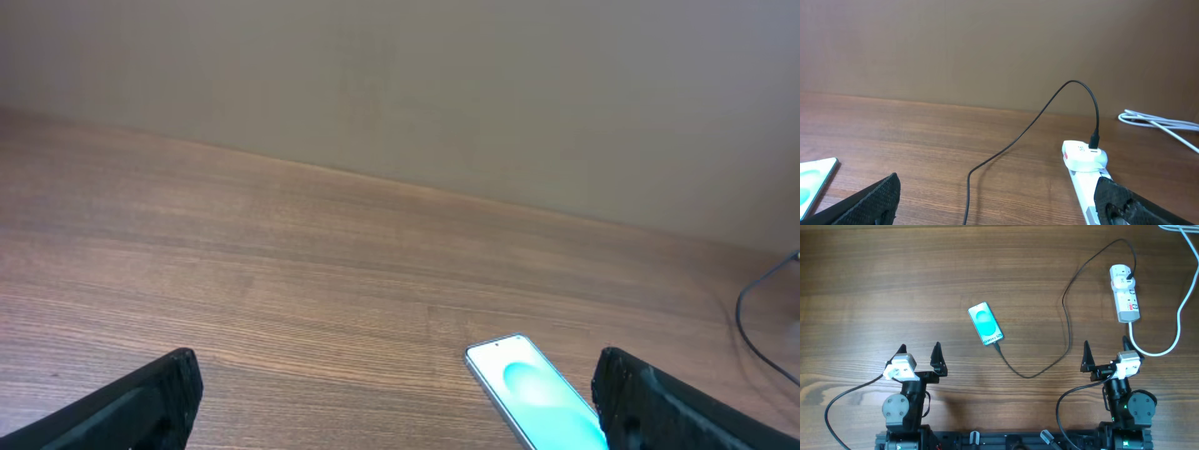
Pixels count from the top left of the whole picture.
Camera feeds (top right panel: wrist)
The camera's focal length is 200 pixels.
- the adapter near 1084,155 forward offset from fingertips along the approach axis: 20.8 centimeters
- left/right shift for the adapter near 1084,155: right 14.4 centimeters
